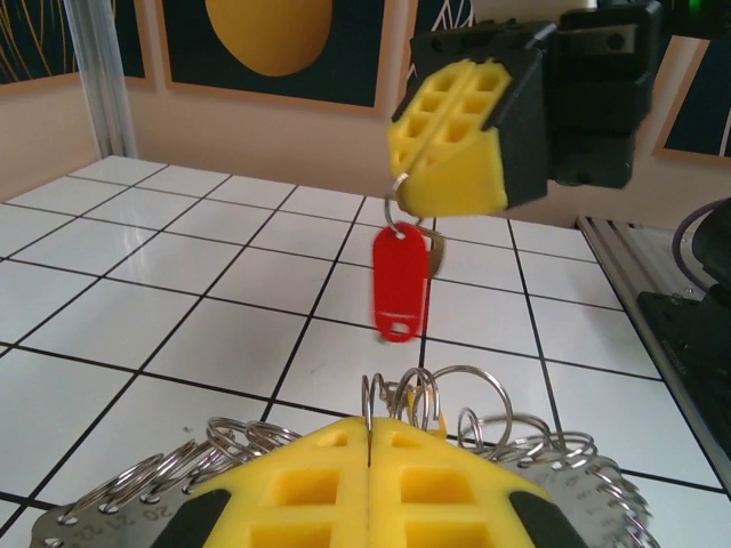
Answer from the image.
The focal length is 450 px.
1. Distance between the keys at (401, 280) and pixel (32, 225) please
48.6 centimeters.
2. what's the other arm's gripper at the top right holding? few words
a metal ring with a red tag
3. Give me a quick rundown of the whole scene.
Two yellow-fingered grippers are working over a white tiled tabletop, one in the foreground and one on a black arm at the upper right. Grey plates with numbered positions and lots of metal rings sit around the near gripper. Behind the table is a pale wall with framed dark artwork.
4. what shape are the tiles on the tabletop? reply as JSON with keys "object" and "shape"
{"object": "tabletop tiles", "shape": "square"}
